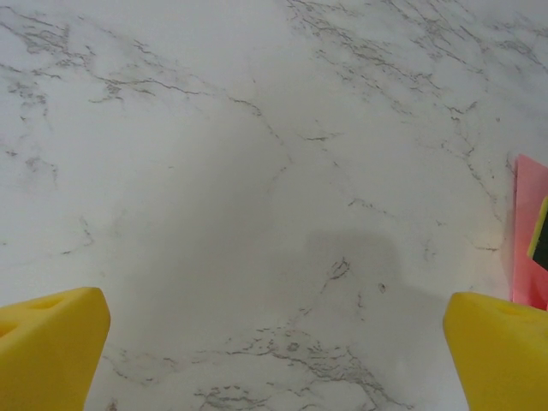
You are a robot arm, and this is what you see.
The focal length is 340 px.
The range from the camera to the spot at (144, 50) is 16 centimetres.
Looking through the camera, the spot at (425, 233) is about 19 centimetres away.
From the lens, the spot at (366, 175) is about 19 centimetres away.
